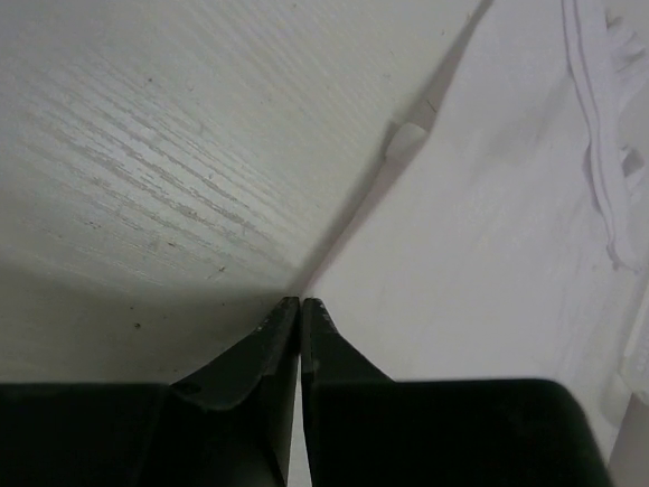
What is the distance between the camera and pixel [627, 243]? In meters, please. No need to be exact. 0.45
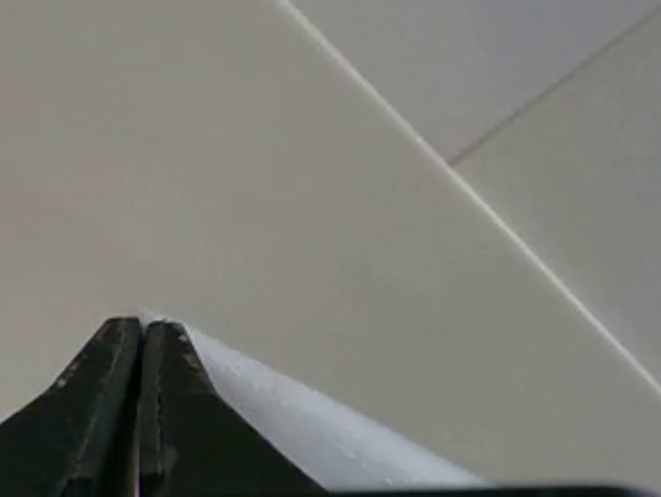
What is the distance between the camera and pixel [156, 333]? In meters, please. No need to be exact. 0.13
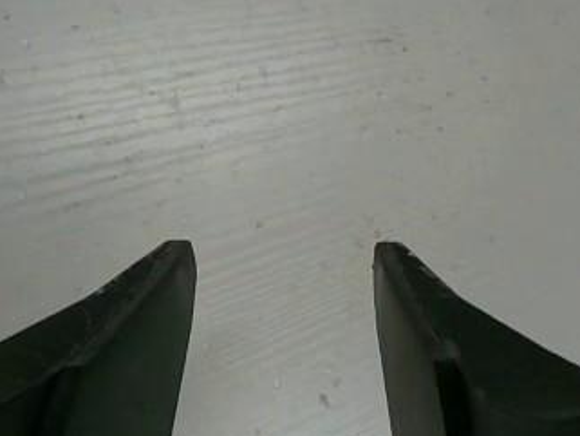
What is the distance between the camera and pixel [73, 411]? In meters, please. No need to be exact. 0.08
